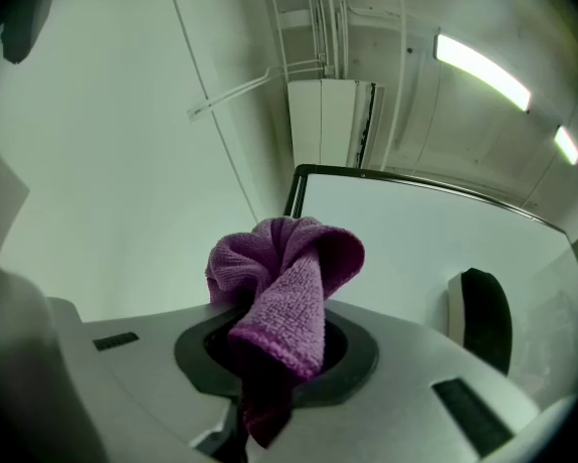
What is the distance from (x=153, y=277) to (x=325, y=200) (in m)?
0.54

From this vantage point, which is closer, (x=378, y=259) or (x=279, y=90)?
(x=378, y=259)

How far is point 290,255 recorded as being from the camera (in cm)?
8.8

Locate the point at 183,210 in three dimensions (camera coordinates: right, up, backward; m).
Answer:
(-0.384, 0.072, -0.479)

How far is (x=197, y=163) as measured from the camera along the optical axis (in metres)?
0.50

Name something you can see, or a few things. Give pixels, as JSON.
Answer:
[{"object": "cloth", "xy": [285, 280]}]

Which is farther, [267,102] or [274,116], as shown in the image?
[274,116]

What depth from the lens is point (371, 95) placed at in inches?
32.13

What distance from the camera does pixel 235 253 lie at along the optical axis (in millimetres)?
92

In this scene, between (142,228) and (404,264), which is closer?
(404,264)

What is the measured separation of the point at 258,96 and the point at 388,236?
135.5cm

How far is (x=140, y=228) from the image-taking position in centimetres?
32.3

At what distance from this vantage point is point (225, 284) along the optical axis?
0.08m

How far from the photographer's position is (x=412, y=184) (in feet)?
0.60

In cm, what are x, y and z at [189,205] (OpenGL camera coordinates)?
(-37.6, 9.4, -50.3)

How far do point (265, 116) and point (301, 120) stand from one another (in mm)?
327

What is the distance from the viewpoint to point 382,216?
0.514ft

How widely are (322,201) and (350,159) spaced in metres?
1.45
